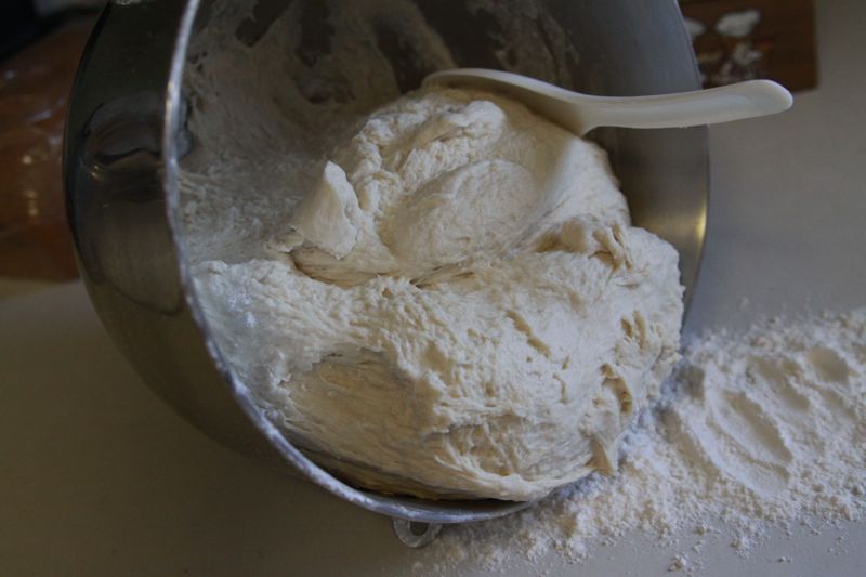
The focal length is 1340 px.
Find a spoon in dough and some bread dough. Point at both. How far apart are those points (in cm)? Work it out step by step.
Spoon in dough: at (625, 107), depth ~ 57.0 cm
Bread dough: at (455, 305), depth ~ 53.9 cm
Offset across the image ~ 11.1 cm
Depth offset = 57.0 - 53.9 = 3.1 cm
Distance = sqrt(offset across the image**2 + depth offset**2) = sqrt(11.1**2 + 3.1**2) = 11.5 cm
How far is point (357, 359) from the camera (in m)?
0.524
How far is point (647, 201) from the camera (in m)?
0.623
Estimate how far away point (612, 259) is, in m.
0.556
